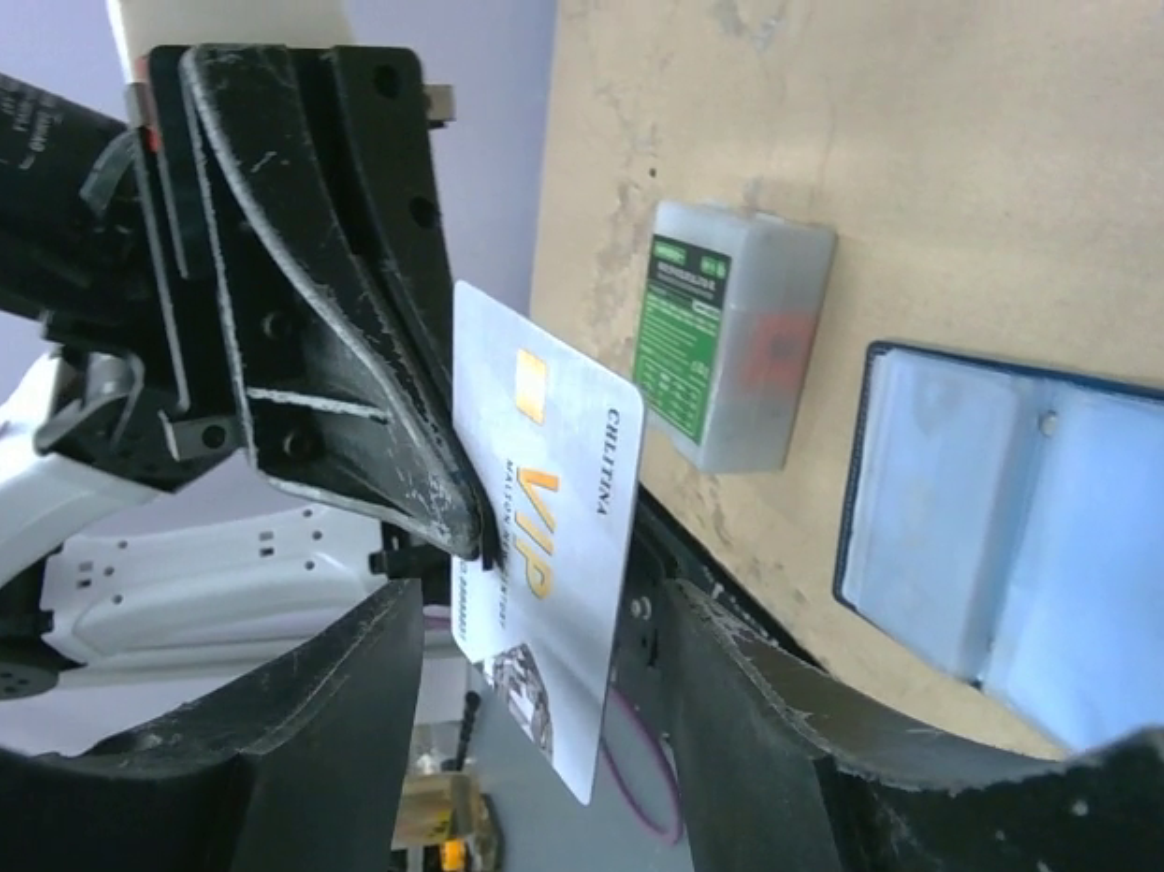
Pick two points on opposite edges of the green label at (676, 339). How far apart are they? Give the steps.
True span ≈ 7.8 cm
Endpoints: (664, 418), (692, 246)
Apparent span = √((692 − 664)² + (418 − 246)²) = 174 px
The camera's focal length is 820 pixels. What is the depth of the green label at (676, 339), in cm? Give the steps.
Distance = focal length × true span / apparent span = 820 × 7.8 / 174 = 36.8 cm
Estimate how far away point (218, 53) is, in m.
0.17
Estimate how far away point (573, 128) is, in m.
0.60
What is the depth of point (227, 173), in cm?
17.1
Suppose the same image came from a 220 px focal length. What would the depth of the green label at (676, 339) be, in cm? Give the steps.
Distance = focal length × true span / apparent span = 220 × 7.8 / 174 = 9.9 cm
